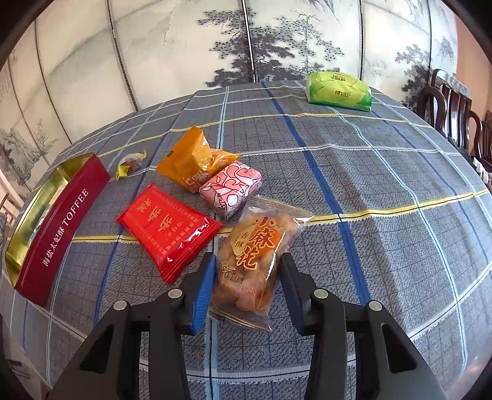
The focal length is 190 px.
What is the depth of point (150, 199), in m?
0.17
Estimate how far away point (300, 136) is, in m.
0.24
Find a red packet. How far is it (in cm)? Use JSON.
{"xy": [166, 228], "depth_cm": 14.6}
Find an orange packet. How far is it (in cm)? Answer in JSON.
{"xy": [191, 160], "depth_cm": 16.1}
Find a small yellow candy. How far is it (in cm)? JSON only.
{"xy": [131, 163], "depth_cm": 22.4}
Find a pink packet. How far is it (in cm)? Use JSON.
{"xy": [231, 188], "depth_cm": 15.0}
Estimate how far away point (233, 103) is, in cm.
36.4
